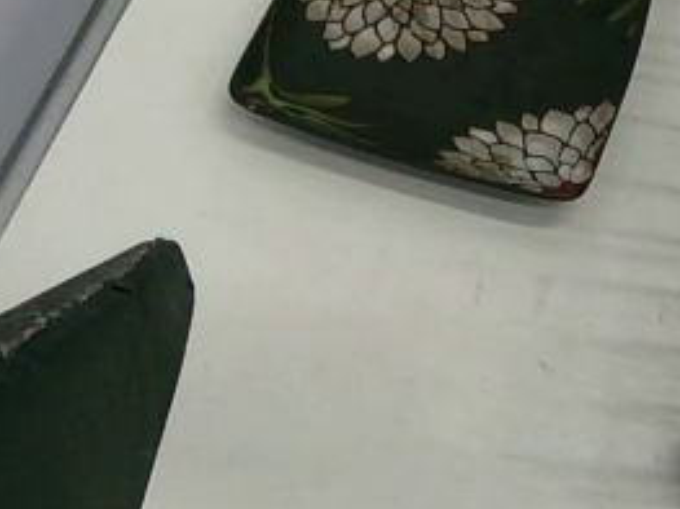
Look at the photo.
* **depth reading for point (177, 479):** 17.8 inches
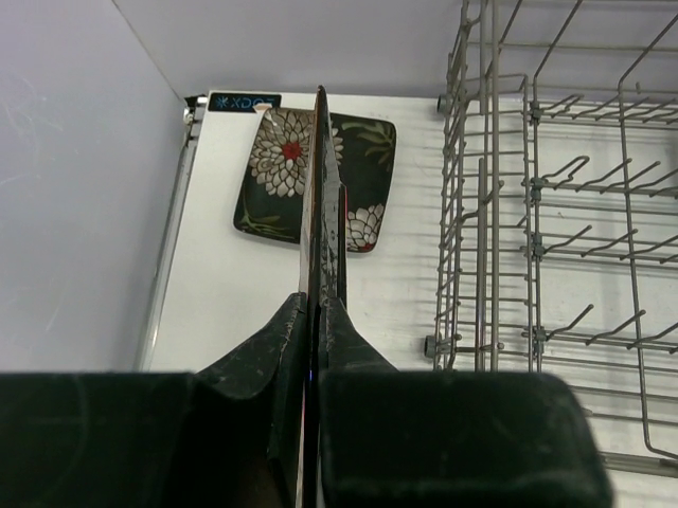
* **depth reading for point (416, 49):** 20.7 inches
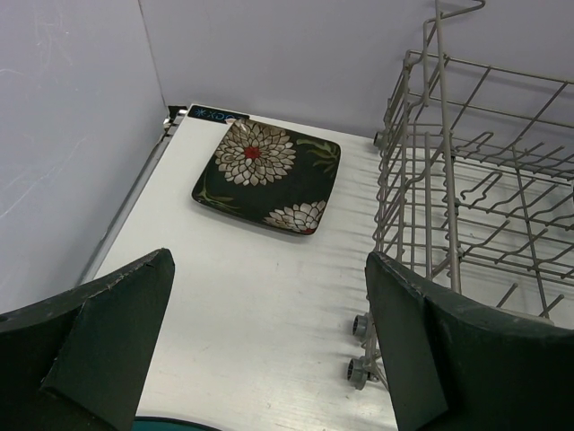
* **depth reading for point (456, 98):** 21.7 inches
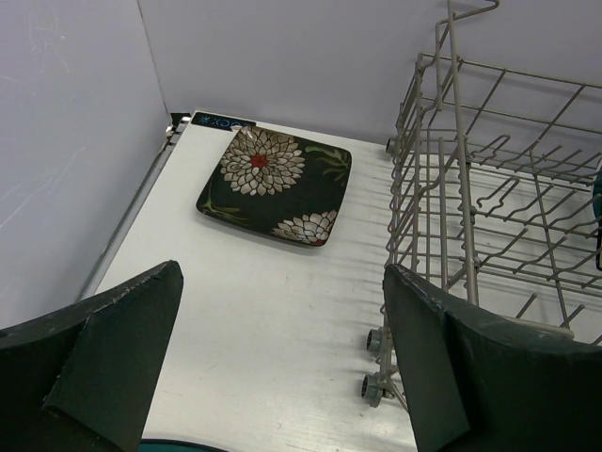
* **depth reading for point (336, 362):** 16.9 inches
